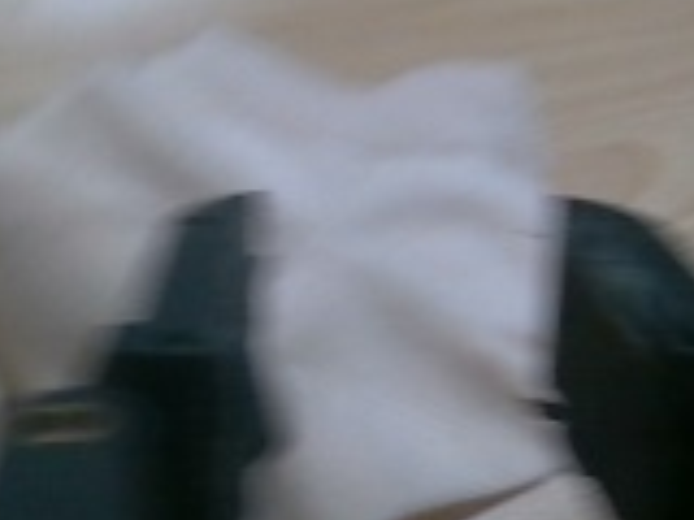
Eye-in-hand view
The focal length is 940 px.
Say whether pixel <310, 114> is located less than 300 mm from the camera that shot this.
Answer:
Yep
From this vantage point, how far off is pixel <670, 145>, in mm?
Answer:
Roughly 208 mm
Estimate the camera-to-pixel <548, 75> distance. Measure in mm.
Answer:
Roughly 209 mm
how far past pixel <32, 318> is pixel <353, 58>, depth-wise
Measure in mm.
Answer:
Roughly 74 mm
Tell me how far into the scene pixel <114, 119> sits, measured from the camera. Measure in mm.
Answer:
Roughly 135 mm
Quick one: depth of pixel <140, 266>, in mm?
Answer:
Roughly 120 mm
